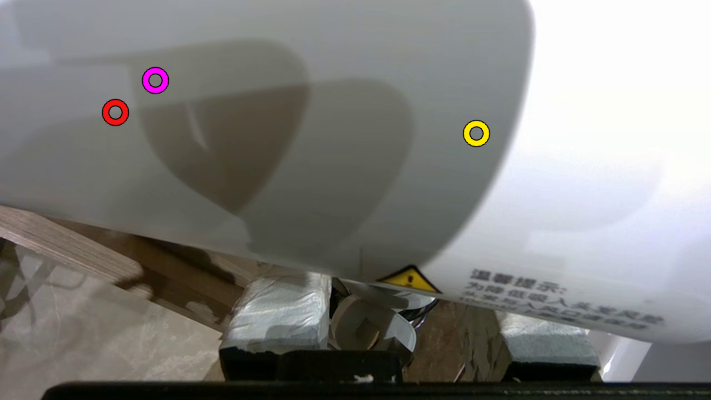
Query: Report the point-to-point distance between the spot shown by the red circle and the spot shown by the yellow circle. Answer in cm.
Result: ~5.5 centimeters
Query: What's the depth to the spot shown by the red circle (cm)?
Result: ~5.5 centimeters
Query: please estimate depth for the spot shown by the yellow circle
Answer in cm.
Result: ~4.9 centimeters
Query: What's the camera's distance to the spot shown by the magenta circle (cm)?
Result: ~5.2 centimeters
